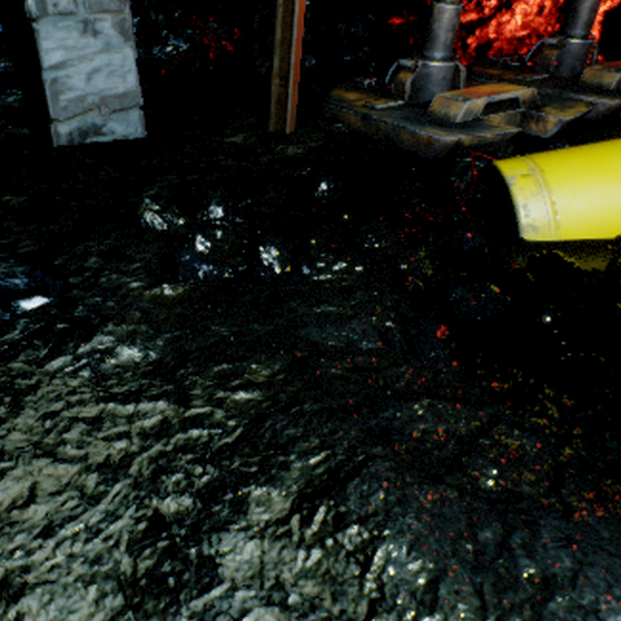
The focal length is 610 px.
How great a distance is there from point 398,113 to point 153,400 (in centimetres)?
365

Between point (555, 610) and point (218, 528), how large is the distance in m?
0.81

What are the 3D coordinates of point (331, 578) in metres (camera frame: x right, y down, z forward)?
(0.03, 0.64, 1.57)

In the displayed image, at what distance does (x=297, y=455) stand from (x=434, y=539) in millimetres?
479

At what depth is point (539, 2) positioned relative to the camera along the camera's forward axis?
886 centimetres

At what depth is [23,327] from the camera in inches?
98.1

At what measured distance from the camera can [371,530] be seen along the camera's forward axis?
1680 mm

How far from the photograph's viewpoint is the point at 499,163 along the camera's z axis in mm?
4036

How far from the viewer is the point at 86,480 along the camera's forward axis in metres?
1.84

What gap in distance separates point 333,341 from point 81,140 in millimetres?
3272

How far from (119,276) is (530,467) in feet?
6.28

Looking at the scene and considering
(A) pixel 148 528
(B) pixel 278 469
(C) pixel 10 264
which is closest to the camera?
(A) pixel 148 528

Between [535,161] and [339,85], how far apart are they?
2.73 meters

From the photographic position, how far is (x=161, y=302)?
280 cm

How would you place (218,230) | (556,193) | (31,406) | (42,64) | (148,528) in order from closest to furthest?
(148,528)
(31,406)
(218,230)
(556,193)
(42,64)

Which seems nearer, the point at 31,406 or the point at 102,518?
the point at 102,518

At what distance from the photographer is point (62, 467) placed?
1.87 meters

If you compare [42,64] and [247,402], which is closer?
[247,402]

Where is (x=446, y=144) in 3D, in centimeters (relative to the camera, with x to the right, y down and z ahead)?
(94, -121, 447)

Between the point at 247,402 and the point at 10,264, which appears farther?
the point at 10,264

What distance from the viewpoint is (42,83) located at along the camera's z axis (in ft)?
14.5

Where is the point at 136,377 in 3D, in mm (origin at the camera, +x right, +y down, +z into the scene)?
(-689, 255, 2341)

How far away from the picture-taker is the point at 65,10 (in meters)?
4.26
